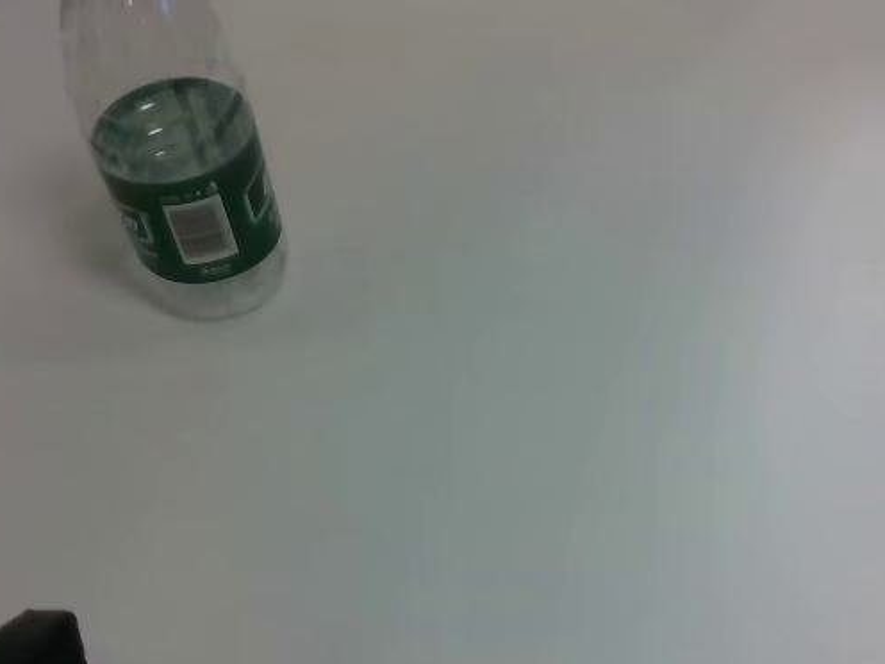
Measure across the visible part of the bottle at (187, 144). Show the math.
Real size: about 5.7 cm
Edge pixels: (102, 174), (254, 121)
Size in the image = sqrt((254 - 102)^2 + (174 - 121)^2) = 161 px
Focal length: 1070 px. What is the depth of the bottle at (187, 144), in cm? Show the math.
Depth = focal length * real size / size in the image = 1070 * 5.7 / 161 = 37.9 cm
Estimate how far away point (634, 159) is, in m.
0.500
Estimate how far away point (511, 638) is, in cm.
35.5
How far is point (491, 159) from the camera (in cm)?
50.1
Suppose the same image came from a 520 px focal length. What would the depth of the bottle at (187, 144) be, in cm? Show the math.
Depth = focal length * real size / size in the image = 520 * 5.7 / 161 = 18.4 cm
